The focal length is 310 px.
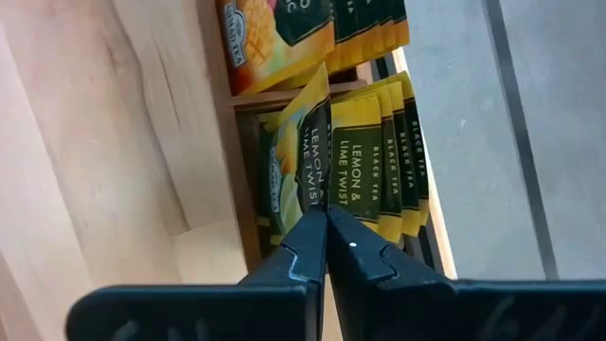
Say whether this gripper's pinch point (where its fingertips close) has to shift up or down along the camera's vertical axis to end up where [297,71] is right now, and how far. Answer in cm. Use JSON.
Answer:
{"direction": "up", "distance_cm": 6.0}

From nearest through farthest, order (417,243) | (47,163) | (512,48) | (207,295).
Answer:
(207,295)
(47,163)
(417,243)
(512,48)

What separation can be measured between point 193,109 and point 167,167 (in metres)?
0.04

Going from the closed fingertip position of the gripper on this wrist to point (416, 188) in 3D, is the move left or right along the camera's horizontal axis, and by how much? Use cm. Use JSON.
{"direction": "right", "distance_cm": 4.3}

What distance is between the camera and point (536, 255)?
136.9 cm

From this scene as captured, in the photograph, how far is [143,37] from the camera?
0.17 m

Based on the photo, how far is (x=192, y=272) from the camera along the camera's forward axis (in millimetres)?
183

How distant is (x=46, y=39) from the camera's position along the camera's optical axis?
0.16m

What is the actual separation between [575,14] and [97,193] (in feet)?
6.54

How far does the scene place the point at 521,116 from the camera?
1340 millimetres

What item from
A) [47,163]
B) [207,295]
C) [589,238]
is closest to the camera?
[207,295]

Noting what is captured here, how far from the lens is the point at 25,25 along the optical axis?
15.8cm

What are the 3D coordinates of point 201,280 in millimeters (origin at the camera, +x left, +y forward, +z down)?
(60, 184, 66)

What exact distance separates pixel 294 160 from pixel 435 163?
1.21 m

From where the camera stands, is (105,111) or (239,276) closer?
(105,111)

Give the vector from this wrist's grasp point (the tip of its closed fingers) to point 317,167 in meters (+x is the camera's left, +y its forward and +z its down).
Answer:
(0.005, 0.002, -0.020)

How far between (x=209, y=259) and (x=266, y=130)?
86 millimetres

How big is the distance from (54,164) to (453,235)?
1.33 m

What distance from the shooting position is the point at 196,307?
0.03m

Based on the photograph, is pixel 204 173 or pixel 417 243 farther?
pixel 417 243

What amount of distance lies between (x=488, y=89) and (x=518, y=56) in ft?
0.75

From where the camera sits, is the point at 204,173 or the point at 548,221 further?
the point at 548,221

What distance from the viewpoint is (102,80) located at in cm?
16.8

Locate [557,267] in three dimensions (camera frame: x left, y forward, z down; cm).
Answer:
(-117.3, 140.3, 44.8)

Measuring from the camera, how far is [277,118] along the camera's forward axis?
0.15 meters

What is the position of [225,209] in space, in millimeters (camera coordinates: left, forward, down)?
(46, 187, 24)

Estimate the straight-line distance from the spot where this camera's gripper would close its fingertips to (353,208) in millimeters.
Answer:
41
